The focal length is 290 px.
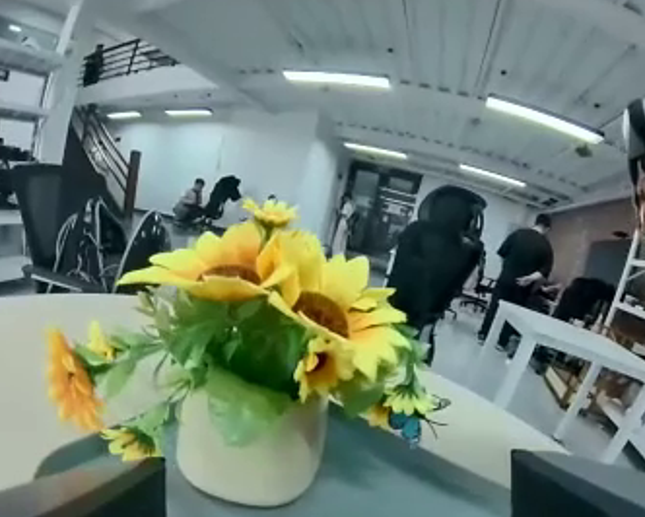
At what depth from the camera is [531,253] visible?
110.05 inches

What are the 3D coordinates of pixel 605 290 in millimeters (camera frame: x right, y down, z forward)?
(2808, 195, 2187)

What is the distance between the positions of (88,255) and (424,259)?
1102mm

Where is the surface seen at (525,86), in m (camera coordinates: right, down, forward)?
(2.038, -1.891, 2.533)

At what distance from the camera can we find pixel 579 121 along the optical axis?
2.563 m

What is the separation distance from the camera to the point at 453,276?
0.974 metres

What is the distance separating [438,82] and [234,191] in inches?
139.85

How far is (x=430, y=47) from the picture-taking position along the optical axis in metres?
2.584

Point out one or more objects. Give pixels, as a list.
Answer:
- potted flower (245, 372)

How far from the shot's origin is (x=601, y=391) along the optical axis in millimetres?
1706

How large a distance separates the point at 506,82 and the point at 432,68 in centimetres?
80.2

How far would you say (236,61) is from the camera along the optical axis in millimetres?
3839

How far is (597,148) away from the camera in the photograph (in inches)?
110.36

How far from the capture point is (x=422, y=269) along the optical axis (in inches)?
36.72
